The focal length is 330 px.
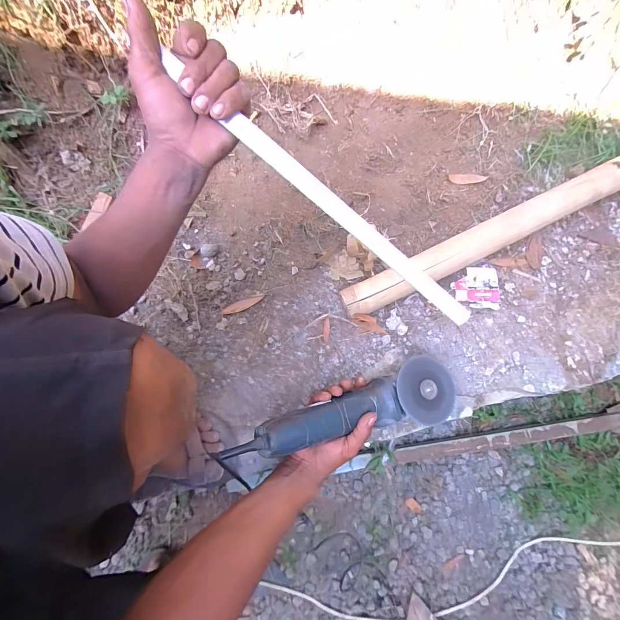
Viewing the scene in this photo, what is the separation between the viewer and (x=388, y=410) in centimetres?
47.4

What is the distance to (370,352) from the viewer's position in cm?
56.5

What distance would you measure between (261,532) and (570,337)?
22.24 inches

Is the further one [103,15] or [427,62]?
[427,62]

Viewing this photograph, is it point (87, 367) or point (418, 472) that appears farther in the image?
point (418, 472)

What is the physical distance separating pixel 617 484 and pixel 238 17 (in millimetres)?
1433

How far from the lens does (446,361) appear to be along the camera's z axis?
21.68 inches

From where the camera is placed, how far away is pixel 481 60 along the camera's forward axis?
23.01 inches

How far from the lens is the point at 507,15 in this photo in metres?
0.520

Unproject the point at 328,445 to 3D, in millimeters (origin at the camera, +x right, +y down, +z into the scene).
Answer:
(28, 186, 460)

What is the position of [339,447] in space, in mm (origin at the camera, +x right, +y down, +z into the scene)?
(42, 187, 454)

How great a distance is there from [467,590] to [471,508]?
20.7 centimetres

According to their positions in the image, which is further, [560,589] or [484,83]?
[560,589]

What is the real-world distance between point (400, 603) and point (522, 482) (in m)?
0.472

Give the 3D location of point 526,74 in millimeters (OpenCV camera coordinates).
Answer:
(427, -462, 596)

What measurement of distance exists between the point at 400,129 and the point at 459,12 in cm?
20.5

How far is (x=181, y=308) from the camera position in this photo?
587 mm

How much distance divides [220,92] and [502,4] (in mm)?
556

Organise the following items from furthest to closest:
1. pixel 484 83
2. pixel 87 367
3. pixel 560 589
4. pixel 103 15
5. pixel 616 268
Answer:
pixel 560 589
pixel 484 83
pixel 616 268
pixel 103 15
pixel 87 367

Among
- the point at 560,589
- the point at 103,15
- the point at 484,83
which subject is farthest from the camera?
the point at 560,589

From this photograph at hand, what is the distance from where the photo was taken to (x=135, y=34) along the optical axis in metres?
0.268

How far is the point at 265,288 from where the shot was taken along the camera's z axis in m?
0.596

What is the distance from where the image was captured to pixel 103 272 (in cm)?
39.0
